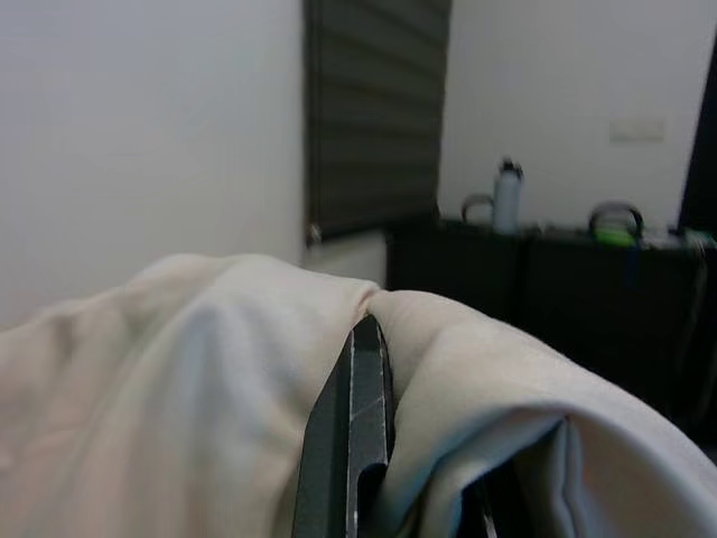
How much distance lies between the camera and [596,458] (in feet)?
0.205

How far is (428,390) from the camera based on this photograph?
73 millimetres

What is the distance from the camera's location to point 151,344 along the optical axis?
0.117m

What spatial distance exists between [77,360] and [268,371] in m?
0.075

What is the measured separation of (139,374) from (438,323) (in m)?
0.073

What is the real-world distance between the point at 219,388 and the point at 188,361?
1.2cm

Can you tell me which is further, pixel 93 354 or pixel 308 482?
pixel 93 354

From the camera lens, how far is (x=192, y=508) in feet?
0.278

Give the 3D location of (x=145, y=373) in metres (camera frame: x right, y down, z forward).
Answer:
(-0.052, 0.025, 0.109)

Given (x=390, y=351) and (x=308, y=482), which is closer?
(x=308, y=482)

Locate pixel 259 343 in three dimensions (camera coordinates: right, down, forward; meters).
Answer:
(-0.024, 0.018, 0.107)

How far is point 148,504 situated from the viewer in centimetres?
8.7

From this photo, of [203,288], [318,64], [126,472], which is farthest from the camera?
[318,64]

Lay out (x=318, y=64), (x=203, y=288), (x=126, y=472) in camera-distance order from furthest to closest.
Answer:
1. (x=318, y=64)
2. (x=203, y=288)
3. (x=126, y=472)

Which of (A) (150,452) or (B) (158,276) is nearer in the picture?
(A) (150,452)

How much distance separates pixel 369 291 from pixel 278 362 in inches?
1.29

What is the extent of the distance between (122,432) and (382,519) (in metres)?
0.065

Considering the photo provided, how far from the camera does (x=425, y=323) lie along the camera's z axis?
95 mm

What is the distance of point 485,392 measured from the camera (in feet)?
0.217

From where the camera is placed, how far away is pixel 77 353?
0.140 meters

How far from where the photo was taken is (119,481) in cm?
9.1

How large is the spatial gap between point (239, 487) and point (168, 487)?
15mm

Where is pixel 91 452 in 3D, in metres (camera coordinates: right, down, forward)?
(-0.058, 0.039, 0.097)
